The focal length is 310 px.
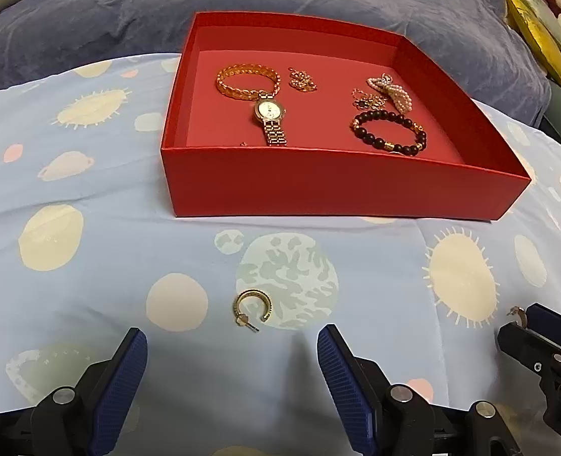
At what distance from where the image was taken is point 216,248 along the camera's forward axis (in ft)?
0.508

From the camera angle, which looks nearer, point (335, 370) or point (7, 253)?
point (335, 370)

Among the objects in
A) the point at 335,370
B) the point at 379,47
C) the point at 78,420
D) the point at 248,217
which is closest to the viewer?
the point at 78,420

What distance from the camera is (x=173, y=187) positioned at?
145 millimetres

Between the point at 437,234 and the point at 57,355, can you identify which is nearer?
the point at 57,355

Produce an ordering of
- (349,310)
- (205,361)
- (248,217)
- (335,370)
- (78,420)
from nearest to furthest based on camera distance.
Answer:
1. (78,420)
2. (335,370)
3. (205,361)
4. (349,310)
5. (248,217)

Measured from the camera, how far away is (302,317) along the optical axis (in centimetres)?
14.3

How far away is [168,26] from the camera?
0.568 m

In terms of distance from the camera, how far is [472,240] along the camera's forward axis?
0.191 meters

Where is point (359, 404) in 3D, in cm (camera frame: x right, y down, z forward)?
(2.3, 4.7, 7.3)

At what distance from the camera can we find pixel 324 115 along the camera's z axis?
24.5 centimetres

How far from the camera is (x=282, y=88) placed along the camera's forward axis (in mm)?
264

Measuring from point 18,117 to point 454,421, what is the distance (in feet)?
1.179

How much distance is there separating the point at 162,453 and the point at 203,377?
0.039 meters

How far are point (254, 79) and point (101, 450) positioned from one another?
0.289 meters

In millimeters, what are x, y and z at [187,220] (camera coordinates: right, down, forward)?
(-50, -5, 163)

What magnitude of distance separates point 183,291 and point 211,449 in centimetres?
7.4

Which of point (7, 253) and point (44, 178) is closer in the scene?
point (7, 253)

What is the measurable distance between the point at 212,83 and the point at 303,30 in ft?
0.430

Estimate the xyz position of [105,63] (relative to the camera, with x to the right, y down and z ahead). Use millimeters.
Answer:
(-174, -178, 256)

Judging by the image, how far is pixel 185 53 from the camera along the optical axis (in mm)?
202

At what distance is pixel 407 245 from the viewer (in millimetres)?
178

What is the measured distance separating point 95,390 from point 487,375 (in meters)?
0.193
